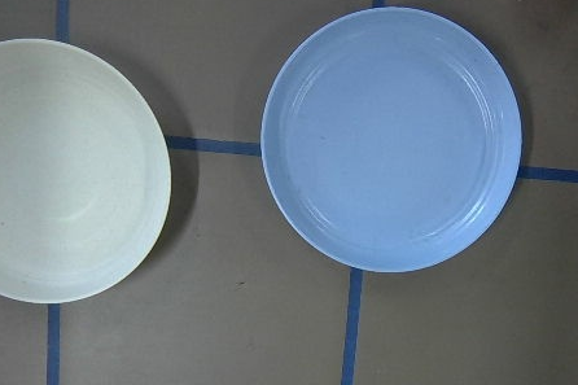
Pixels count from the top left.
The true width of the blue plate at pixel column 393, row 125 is 20.2 cm.
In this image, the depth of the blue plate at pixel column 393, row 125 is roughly 48.2 cm.
